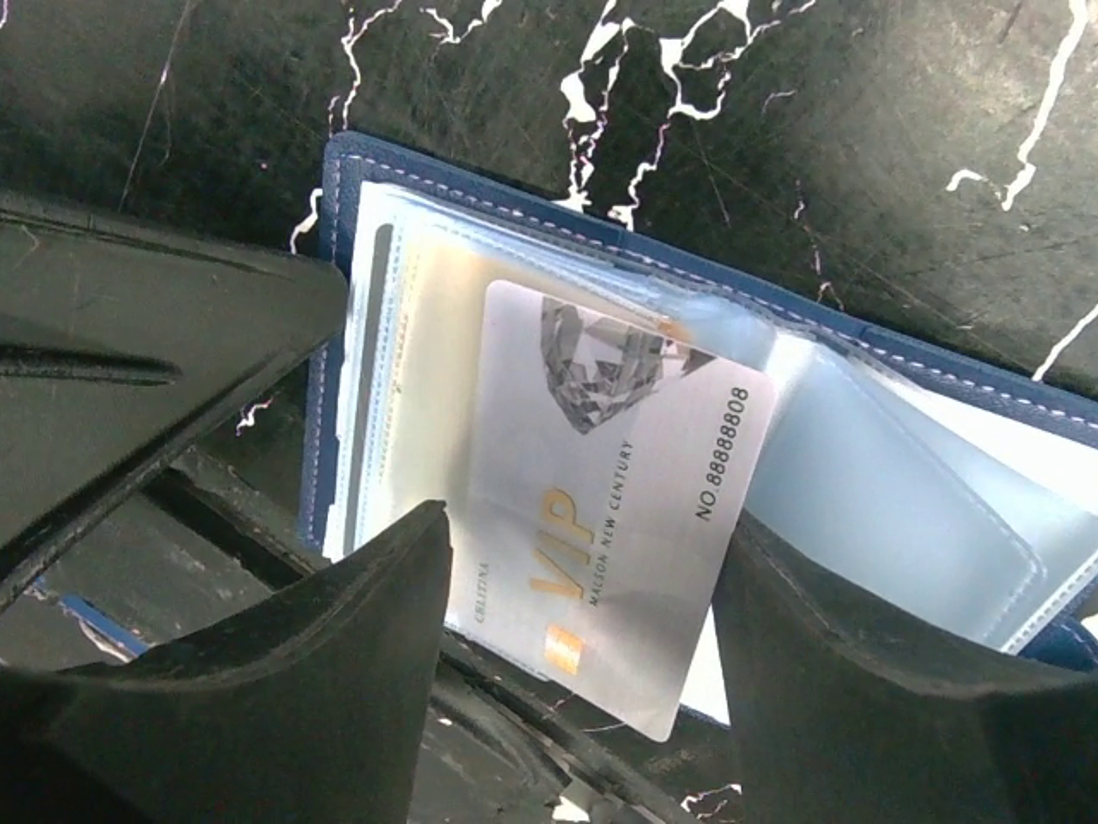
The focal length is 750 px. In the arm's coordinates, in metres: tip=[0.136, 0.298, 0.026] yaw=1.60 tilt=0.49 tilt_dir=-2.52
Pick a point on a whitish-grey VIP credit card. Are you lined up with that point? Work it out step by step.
Whitish-grey VIP credit card: pixel (623, 419)
Going straight down, the gripper lands at: (576, 514)
Offset right in the image ≈ 0.010 m
Offset up in the image ≈ 0.025 m
Image right, in the arm's axes = (cos(yaw), sin(yaw)) = (cos(1.60), sin(1.60)) = (-0.029, 1.000)
Image up, in the arm's axes = (-sin(yaw), cos(yaw)) = (-1.000, -0.029)
Move = offset right × image right + offset up × image up = 0.010 × (-0.029, 1.000) + 0.025 × (-1.000, -0.029) = (-0.025, 0.009) m
Goal = tip + move = (0.136, 0.298) + (-0.025, 0.009) = (0.111, 0.307) m
Distance to move = √((-0.025)² + 0.009²) = 0.027 m
Lined up (within 0.02 m)? 0.027 ≥ 0.02, so no
